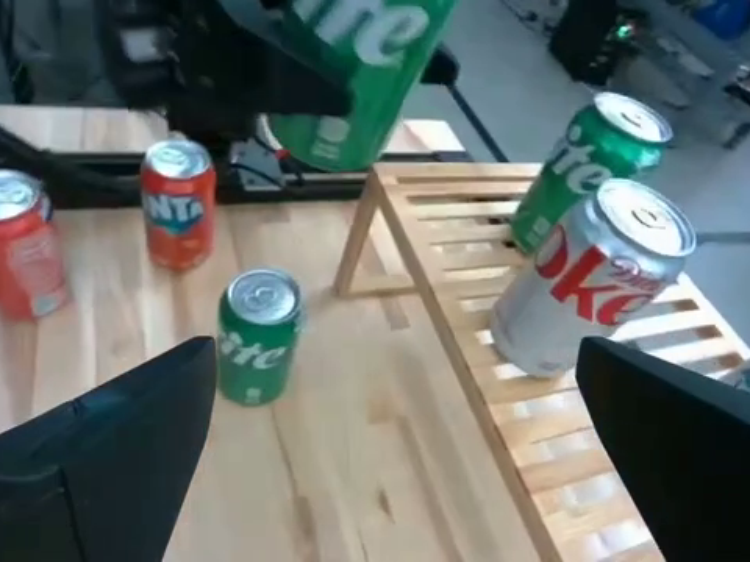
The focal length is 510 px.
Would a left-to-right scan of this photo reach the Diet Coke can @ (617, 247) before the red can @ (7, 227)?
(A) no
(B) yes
(A)

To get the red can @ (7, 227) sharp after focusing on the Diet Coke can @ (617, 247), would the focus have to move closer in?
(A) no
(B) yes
(A)

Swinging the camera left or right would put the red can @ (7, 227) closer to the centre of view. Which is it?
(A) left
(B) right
(A)

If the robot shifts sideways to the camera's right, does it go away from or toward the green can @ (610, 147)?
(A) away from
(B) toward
(B)

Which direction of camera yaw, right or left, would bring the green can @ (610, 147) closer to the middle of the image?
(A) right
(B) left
(A)

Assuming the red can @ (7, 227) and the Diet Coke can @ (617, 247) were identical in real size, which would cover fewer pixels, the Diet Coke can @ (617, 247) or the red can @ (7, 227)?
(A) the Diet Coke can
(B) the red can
(B)

